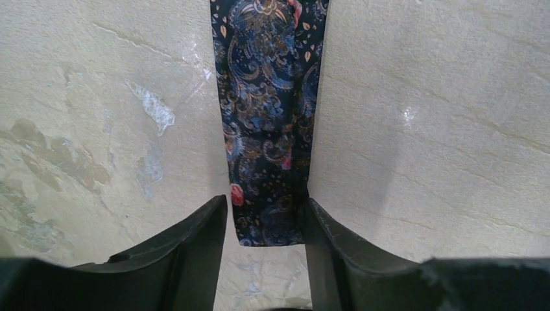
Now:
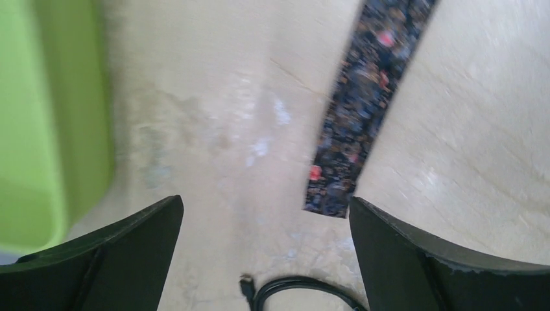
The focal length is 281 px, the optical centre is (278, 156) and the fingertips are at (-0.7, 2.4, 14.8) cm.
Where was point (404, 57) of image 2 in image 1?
out of view
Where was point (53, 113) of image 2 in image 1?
out of view
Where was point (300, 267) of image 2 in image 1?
[271, 299]
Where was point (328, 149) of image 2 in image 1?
[243, 156]
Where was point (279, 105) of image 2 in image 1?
[150, 99]
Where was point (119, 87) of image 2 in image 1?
out of view
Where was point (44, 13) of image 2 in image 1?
out of view
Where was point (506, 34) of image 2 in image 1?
out of view
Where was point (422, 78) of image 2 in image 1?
out of view
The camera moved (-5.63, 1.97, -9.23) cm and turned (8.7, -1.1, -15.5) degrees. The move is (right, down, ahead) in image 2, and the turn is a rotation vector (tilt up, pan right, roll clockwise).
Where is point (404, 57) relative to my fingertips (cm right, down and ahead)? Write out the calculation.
Match in image 1: out of view, so can't triangulate
Depth ~ 20.1 cm
Right of the camera = (x - centre x) * depth / focal length = (404 - 278) * 20.1 / 281 = 9.0 cm
Down from the camera = (y - centre y) * depth / focal length = (57 - 156) * 20.1 / 281 = -7.1 cm
From the fingertips = (right, down, depth) - fingertips = (9.0, -7.1, 20.1) - (-0.7, 2.4, 14.8) = (9.7, -9.5, 5.3) cm
Between the fingers? no
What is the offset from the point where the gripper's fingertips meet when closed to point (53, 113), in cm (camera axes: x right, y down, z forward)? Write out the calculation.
Match in image 1: out of view, so can't triangulate
Depth ~ 20.6 cm
Right of the camera ~ -16.8 cm
Down from the camera ~ -3.2 cm
From the fingertips = (right, down, depth) - fingertips = (-16.8, -3.2, 20.6) - (-0.7, 2.4, 14.8) = (-16.1, -5.6, 5.8) cm
Between the fingers? no
